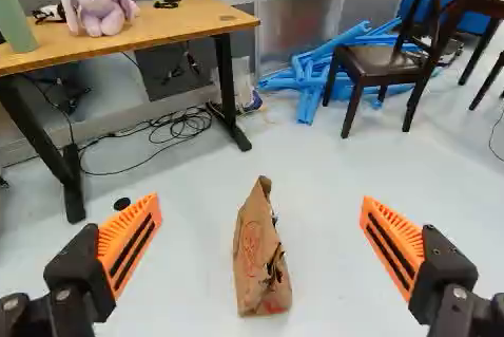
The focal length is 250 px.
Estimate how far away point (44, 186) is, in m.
1.267
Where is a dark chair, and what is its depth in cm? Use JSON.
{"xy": [390, 62], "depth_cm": 143.2}
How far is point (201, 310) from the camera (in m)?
0.864
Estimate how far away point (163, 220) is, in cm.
112.8
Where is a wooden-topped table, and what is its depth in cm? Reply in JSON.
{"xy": [171, 24], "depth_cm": 99.2}
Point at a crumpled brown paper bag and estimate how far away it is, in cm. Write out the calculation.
Pixel: (263, 258)
Edge pixels: (250, 192), (266, 315)
Size in pixels = √((266 - 250)² + (315 - 192)²) = 124 px
Physical size ≈ 40.9 cm
Depth = focal length × physical size / size in pixels = 250 × 40.9 / 124 = 82.5 cm
